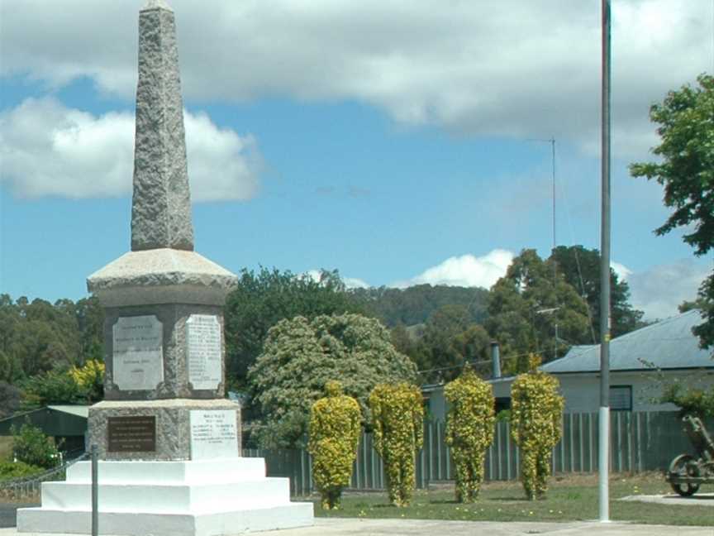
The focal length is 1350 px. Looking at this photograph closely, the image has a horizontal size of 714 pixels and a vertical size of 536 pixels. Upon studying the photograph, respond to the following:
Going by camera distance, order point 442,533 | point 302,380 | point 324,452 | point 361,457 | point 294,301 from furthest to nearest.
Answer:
point 294,301
point 302,380
point 361,457
point 324,452
point 442,533

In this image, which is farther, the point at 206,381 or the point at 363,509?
the point at 363,509

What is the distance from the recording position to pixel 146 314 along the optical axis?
1797 cm

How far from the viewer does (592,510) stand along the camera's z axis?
20562 millimetres

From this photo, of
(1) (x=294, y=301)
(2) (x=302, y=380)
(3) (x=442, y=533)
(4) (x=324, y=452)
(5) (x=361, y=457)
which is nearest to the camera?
(3) (x=442, y=533)

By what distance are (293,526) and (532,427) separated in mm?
7174

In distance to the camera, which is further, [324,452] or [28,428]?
[28,428]

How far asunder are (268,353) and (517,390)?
2676 centimetres

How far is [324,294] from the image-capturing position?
61.6 metres

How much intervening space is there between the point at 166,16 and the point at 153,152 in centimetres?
194

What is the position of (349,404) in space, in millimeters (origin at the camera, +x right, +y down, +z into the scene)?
(-117, 2260, 22500)

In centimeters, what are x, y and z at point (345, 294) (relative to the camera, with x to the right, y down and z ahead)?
(-52, 126, 6331)

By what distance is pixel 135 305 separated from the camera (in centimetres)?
1806

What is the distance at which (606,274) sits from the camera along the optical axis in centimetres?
1852

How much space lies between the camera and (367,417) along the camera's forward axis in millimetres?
46031

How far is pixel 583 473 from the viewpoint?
34.8m

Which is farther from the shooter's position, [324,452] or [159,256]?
[324,452]

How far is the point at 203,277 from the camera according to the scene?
17938 mm

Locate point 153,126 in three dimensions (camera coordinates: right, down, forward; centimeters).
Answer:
(-276, -191, 1836)

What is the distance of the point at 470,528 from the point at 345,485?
5.77m

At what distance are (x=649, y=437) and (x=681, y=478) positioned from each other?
9626 mm

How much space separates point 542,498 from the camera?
2433 centimetres

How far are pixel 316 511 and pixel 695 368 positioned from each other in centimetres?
2199
